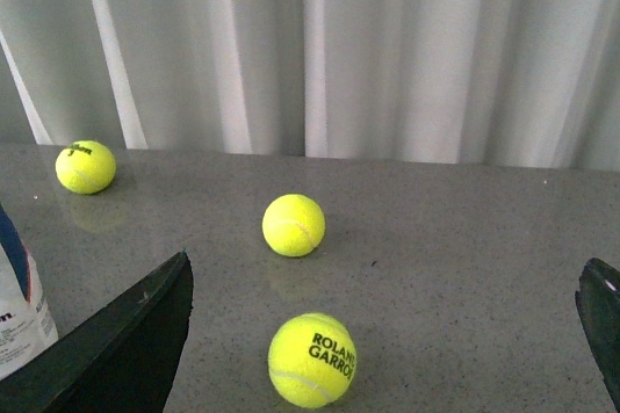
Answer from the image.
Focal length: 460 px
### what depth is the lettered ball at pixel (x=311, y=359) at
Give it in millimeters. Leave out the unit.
319

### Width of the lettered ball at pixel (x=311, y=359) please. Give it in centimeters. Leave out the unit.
6.3

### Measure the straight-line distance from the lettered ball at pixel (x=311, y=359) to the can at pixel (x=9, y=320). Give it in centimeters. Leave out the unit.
20.1

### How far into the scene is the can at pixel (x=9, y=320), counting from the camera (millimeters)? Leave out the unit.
300

